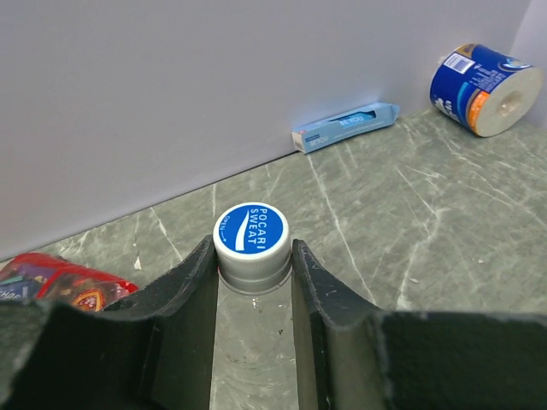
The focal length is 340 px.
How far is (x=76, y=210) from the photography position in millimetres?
435

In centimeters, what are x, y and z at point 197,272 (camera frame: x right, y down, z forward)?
(-2.3, 2.0, 10.2)

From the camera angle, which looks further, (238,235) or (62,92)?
(62,92)

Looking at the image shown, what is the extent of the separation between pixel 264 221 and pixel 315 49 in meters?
0.369

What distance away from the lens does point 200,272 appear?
0.102m

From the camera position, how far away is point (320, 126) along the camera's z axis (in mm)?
495

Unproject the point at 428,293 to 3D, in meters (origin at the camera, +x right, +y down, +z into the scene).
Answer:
(0.155, 0.086, 0.330)

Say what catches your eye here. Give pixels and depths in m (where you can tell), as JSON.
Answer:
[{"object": "short clear bottle", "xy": [252, 342]}, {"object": "blue-and-white cap", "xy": [249, 233], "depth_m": 0.127}]

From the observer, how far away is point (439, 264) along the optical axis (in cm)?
35.2

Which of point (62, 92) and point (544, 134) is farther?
point (544, 134)

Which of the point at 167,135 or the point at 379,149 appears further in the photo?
the point at 379,149

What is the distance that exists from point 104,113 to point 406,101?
1.478 feet

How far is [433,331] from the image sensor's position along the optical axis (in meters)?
0.033

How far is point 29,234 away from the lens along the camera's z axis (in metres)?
0.427

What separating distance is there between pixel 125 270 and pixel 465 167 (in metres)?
0.457

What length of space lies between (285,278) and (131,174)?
1.183 ft

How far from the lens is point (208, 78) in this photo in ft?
1.296

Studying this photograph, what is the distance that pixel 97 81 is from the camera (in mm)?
347
